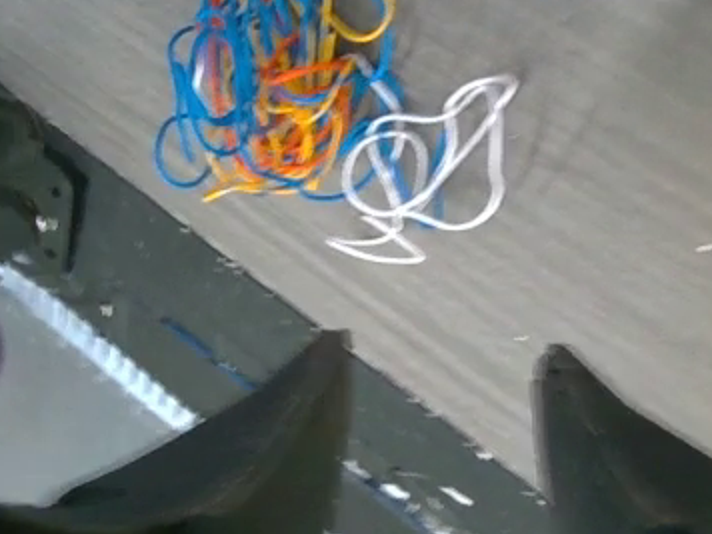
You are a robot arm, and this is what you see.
Query: Which of the surface at x=637, y=501 and the surface at x=593, y=217 is at the greater distance from the camera?
Result: The surface at x=593, y=217.
Query: Which of the surface at x=469, y=55 and the surface at x=491, y=421 is at the greater distance from the camera?
Result: The surface at x=491, y=421.
Query: Which of the surface at x=439, y=507 and the surface at x=481, y=285 is at the greater distance from the camera?
Result: The surface at x=439, y=507.
